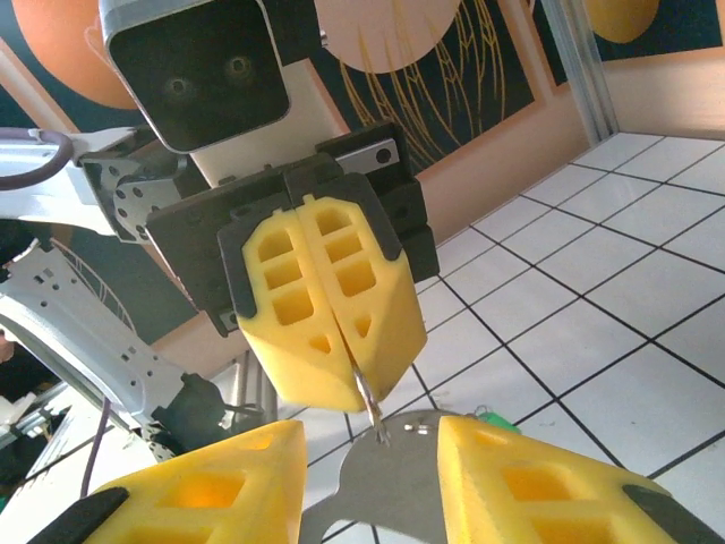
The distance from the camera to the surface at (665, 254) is 476 mm.
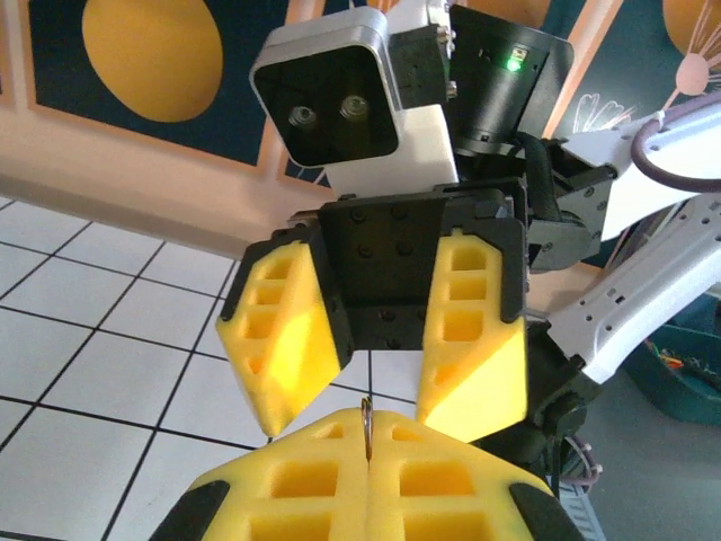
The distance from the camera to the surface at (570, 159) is 282 mm.
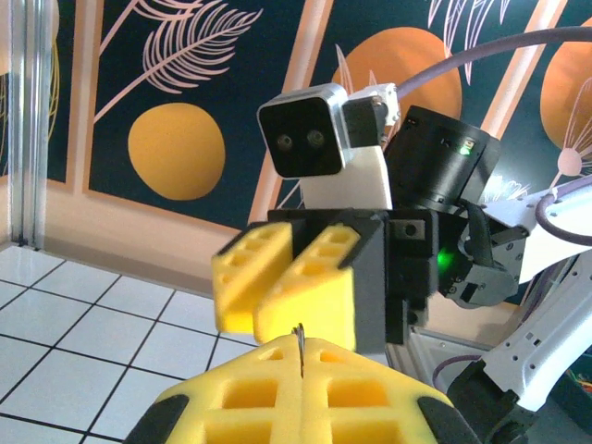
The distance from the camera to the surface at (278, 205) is 700 mm.
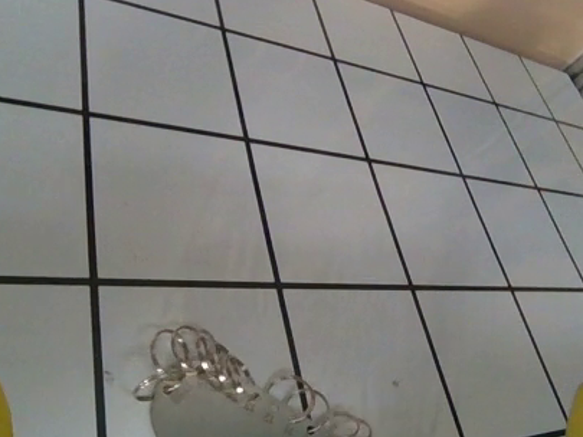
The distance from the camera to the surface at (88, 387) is 237 mm.
